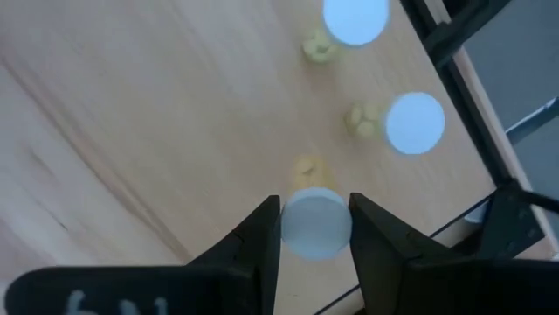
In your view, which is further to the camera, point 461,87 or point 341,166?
point 461,87

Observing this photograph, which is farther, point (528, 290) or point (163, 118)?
point (163, 118)

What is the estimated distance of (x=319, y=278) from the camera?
0.637 feet

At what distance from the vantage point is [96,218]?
0.713ft

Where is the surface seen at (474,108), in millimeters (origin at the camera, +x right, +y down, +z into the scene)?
(145, -38, 211)

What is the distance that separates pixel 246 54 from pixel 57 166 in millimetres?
167

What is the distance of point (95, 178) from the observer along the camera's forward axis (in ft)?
0.695

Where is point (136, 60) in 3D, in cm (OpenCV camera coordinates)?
(-8.2, -5.6, 15.9)

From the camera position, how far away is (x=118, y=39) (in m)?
0.156

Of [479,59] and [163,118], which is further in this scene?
[479,59]

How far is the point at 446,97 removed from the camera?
0.591 feet

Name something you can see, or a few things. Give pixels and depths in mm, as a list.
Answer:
- shelf [175, 105]: 165 mm
- yellow bottle [316, 223]: 95 mm

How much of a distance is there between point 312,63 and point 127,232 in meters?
0.188

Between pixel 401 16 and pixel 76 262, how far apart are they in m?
0.294

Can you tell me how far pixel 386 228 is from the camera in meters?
0.075

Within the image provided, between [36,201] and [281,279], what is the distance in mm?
192

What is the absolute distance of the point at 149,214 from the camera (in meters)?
0.221

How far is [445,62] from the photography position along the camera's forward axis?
0.197 meters
